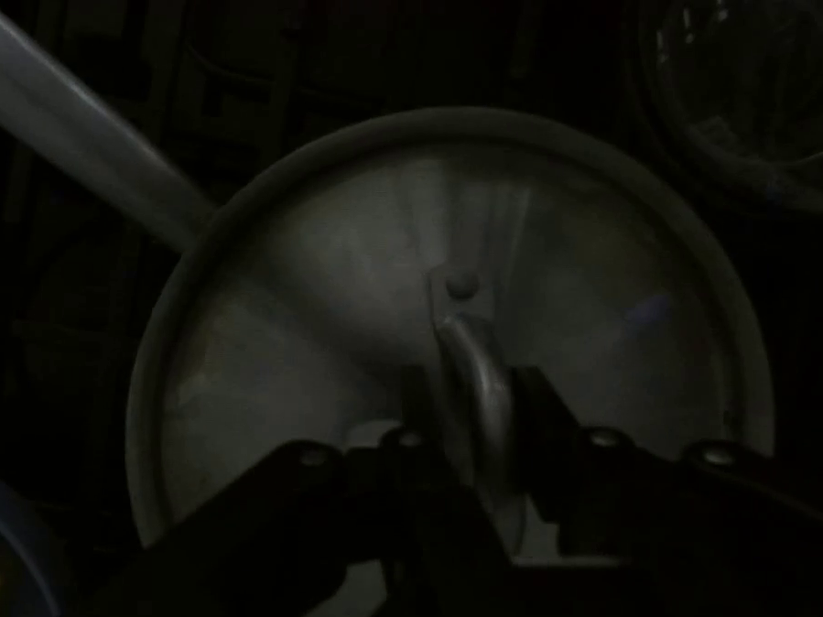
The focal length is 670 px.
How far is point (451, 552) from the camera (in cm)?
8.9
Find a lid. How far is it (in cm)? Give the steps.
Position in the image: (291, 321)
Edges: (140, 347), (728, 261)
Size in the image = √((728 - 140)² + (347 - 261)²) = 594 px
True size ≈ 17.0 cm
Distance = focal length · true size / size in the image = 670 · 17.0 / 594 = 19.2 cm
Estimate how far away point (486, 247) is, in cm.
19.0
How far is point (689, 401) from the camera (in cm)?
19.6
